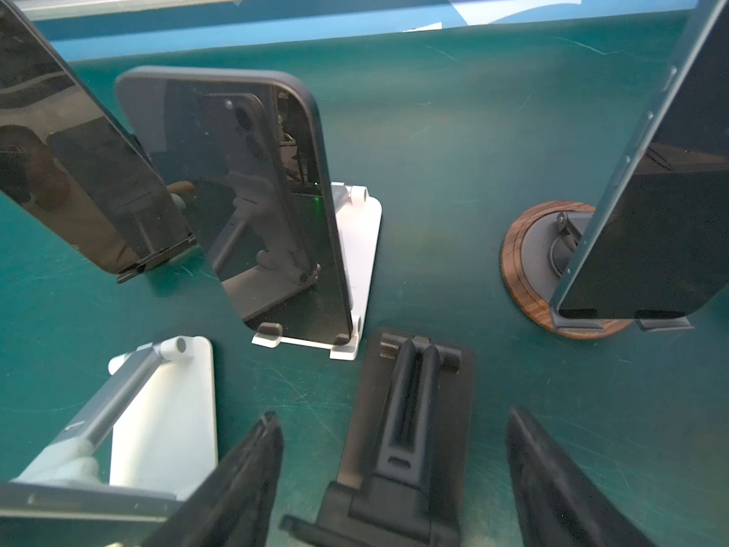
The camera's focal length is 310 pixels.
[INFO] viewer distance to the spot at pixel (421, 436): 134 mm
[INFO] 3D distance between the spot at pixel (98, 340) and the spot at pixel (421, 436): 251 mm
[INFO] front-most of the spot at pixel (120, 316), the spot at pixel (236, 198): the spot at pixel (236, 198)
